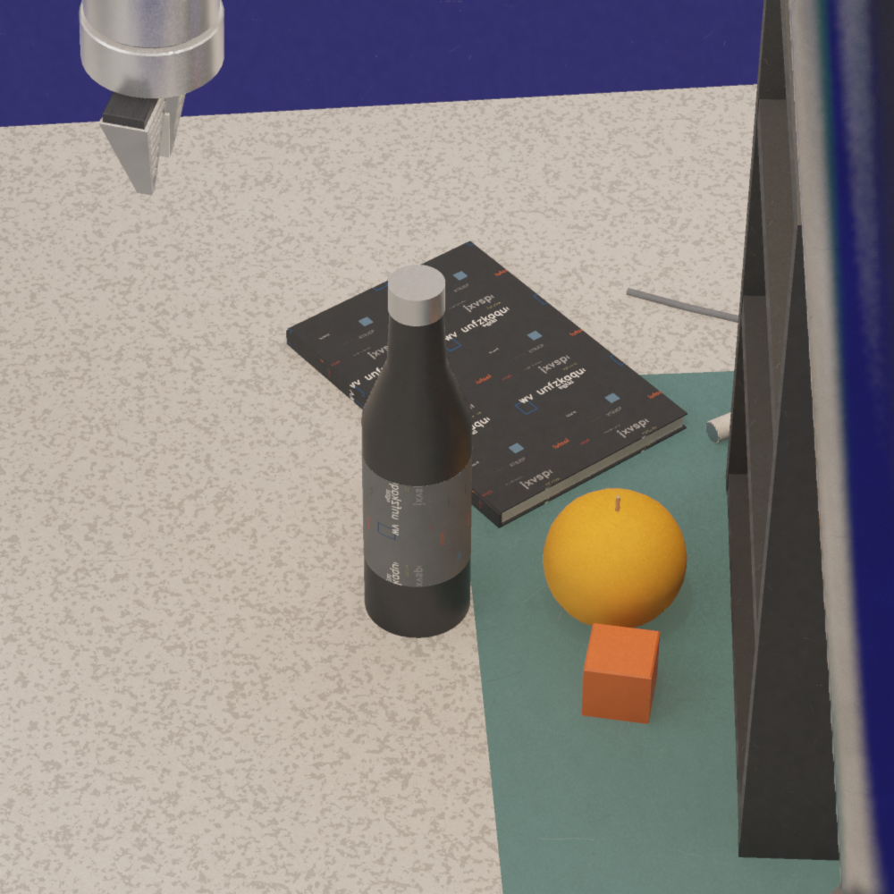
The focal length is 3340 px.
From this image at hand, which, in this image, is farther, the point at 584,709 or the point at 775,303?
the point at 584,709

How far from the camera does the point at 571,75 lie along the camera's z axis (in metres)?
3.68

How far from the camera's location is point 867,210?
1.31 meters

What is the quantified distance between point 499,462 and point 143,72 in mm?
452

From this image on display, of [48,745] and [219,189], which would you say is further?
[219,189]

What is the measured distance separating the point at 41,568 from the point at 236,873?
0.852 feet

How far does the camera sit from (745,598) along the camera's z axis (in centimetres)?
186.8

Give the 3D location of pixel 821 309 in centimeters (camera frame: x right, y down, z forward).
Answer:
(15.1, -5.5, 134.8)

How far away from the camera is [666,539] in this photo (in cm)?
183.6

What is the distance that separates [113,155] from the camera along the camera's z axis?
2203mm

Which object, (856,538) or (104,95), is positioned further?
(104,95)

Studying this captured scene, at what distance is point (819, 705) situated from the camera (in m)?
1.67

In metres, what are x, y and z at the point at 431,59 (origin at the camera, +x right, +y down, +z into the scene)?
(-0.017, -0.429, 3.698)

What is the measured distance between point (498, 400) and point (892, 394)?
25.76 inches

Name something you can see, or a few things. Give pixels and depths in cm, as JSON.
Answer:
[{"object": "book", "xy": [510, 381], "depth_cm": 201.4}]

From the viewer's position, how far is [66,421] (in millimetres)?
2004

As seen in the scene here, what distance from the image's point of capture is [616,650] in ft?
5.93

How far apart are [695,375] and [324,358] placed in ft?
0.74
